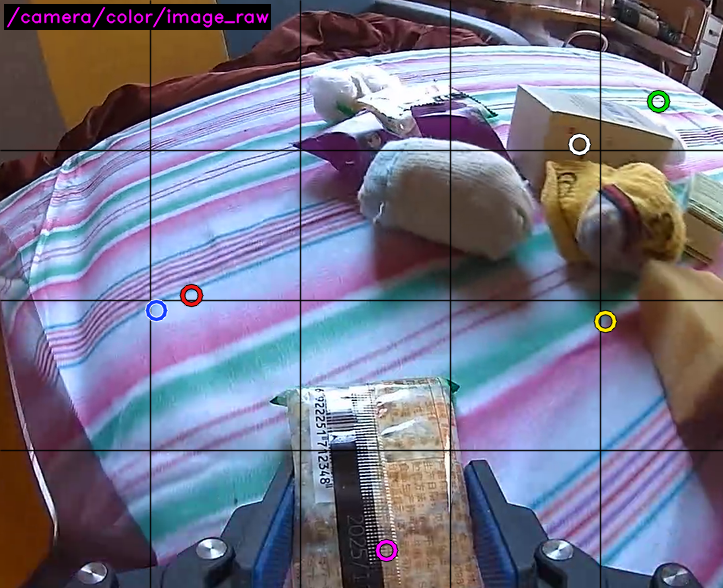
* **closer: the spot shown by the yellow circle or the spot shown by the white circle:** the spot shown by the yellow circle
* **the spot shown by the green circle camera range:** 40.3 centimeters
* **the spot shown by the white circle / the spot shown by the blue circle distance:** 24.5 centimeters
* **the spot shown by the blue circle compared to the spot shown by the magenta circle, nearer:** the spot shown by the magenta circle
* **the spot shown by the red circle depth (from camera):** 18.4 centimeters
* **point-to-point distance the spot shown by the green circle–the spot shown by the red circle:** 58.3 centimeters
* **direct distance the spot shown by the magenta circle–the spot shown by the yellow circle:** 13.9 centimeters
